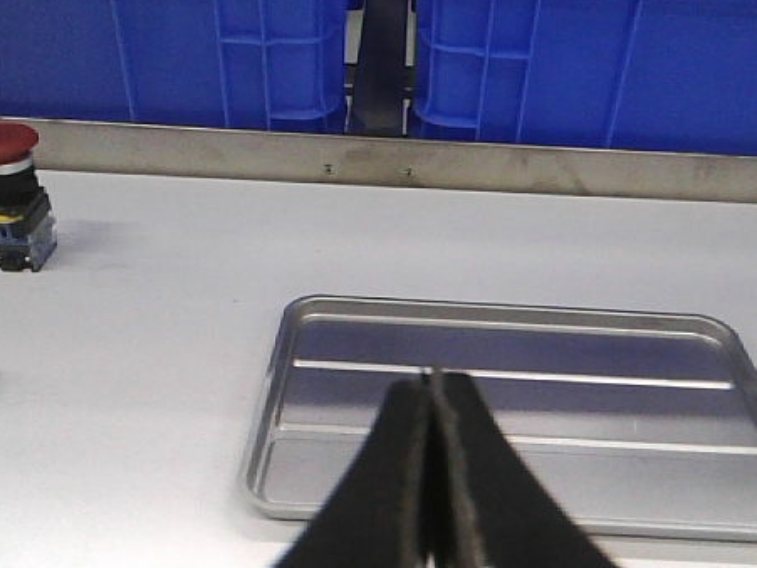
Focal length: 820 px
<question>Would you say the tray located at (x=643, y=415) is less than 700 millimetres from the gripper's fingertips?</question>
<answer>yes</answer>
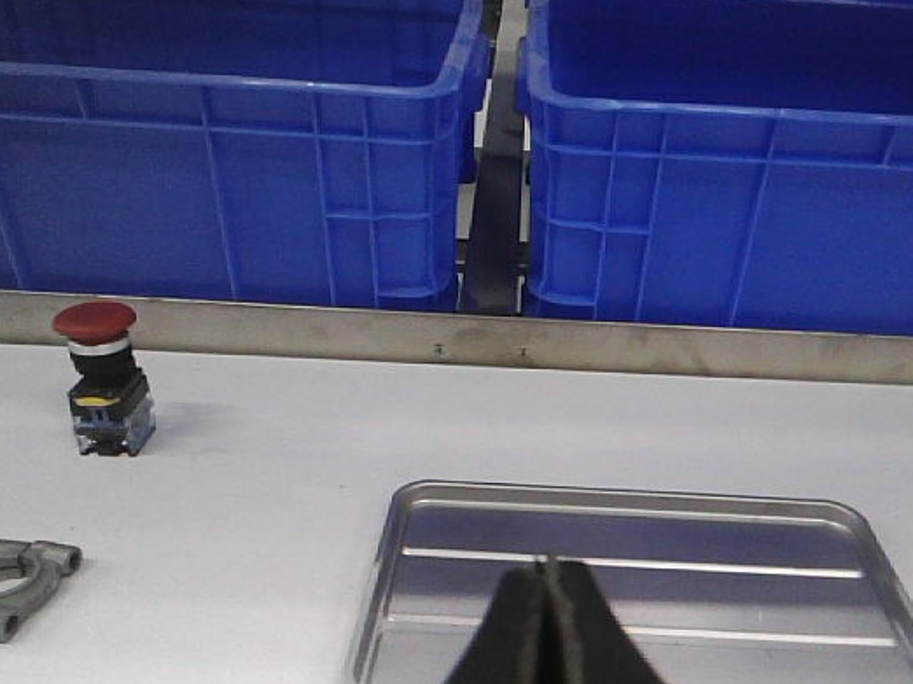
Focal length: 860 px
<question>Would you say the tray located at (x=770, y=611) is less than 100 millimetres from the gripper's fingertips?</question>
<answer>no</answer>
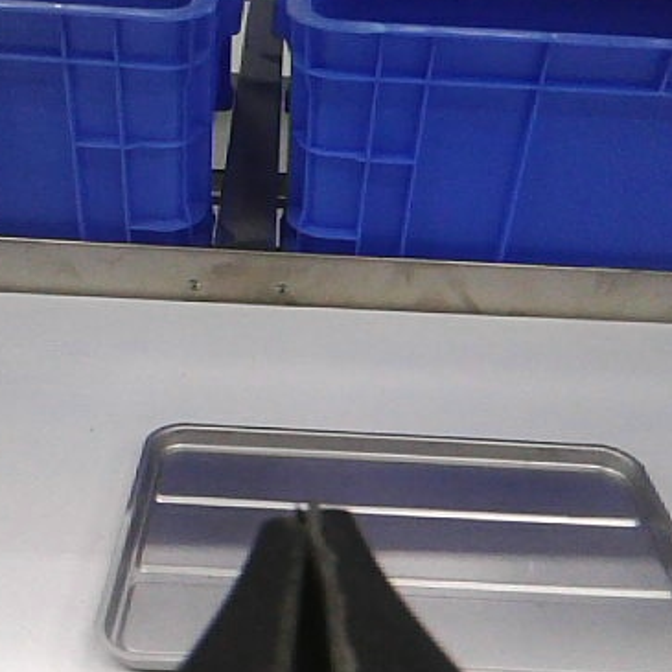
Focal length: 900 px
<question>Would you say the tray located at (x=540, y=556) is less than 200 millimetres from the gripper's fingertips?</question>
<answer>no</answer>
